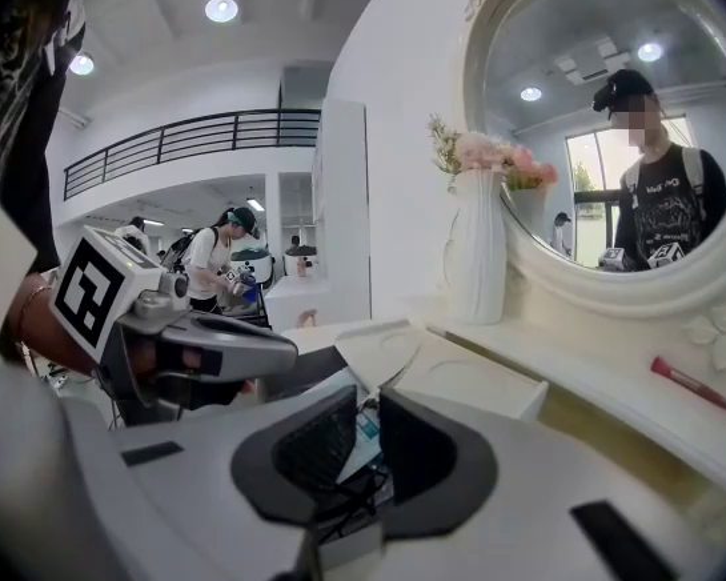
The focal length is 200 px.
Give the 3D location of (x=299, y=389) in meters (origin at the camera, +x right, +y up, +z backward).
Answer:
(-0.096, -0.148, -0.276)

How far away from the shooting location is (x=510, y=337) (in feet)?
0.764

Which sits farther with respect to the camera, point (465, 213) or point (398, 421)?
point (465, 213)

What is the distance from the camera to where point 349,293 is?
1.158 metres

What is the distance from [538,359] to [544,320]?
115 millimetres

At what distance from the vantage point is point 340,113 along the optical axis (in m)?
0.955

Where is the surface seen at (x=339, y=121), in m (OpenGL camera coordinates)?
(-0.147, 0.971, -0.964)

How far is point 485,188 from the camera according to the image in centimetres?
24.9

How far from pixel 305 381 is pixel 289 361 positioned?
0.153 m

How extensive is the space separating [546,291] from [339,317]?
3.373 ft

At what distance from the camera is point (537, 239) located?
0.261 metres

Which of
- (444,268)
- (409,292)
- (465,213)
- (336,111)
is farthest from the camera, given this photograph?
(336,111)

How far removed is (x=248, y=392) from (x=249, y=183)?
379.1cm

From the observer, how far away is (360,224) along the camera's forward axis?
3.636 ft

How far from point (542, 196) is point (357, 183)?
0.966 metres

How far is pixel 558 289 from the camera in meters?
0.213

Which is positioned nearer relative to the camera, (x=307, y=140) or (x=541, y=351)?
(x=541, y=351)

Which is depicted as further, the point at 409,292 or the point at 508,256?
the point at 409,292

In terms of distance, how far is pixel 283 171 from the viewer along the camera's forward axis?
287.4cm

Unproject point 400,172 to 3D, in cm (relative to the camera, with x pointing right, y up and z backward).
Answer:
(13.4, 43.7, -67.6)

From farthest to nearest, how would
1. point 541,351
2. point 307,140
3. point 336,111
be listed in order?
point 307,140 → point 336,111 → point 541,351

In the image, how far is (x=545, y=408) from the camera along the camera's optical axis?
174 mm

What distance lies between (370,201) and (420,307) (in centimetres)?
84.5
